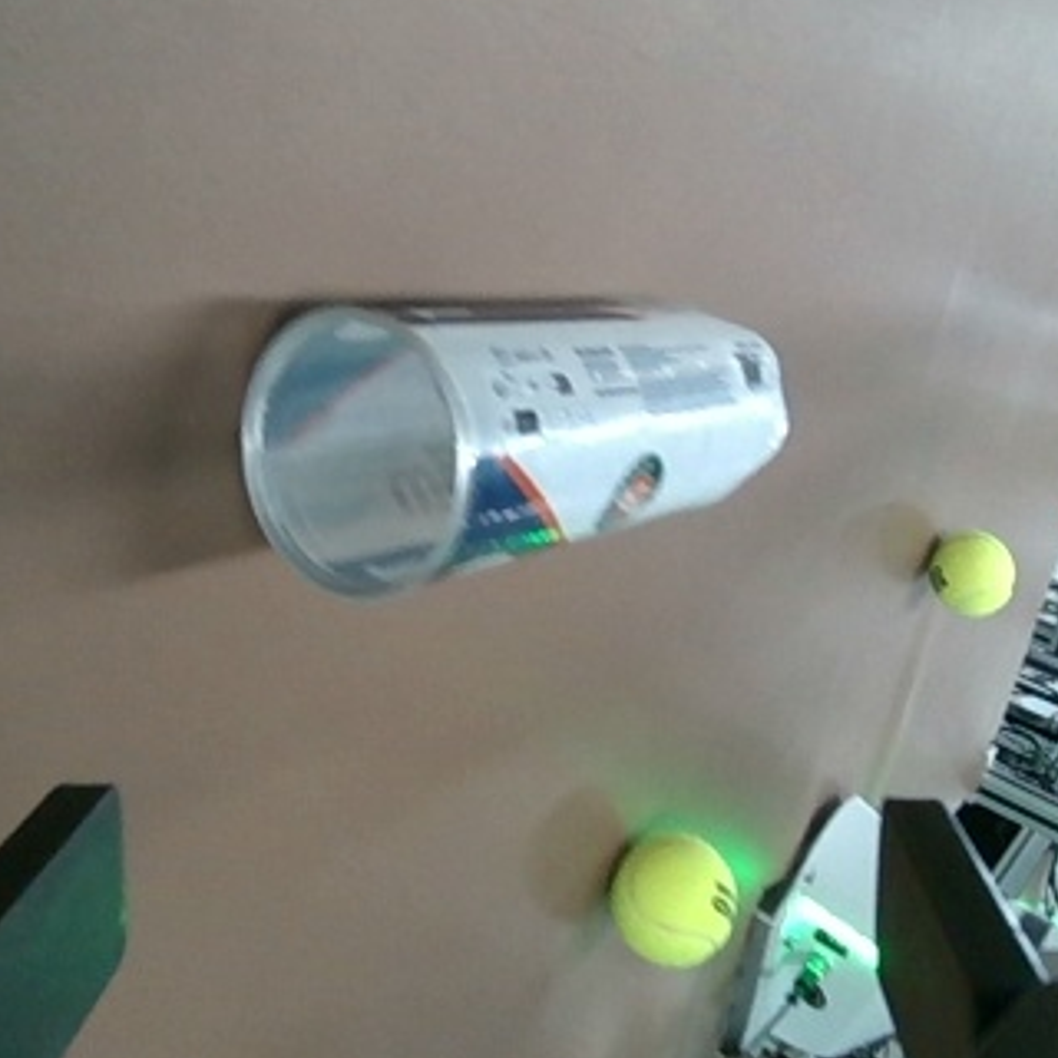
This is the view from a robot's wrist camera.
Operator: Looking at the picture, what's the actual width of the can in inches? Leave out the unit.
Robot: 2.8
